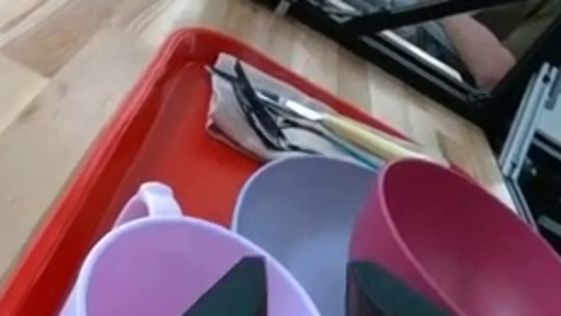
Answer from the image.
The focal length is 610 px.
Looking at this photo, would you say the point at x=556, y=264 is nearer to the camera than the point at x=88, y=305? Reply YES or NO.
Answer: NO
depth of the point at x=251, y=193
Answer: 34.8 cm
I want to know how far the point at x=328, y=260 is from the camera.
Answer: 38.8 cm
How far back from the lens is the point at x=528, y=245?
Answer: 38.3 cm
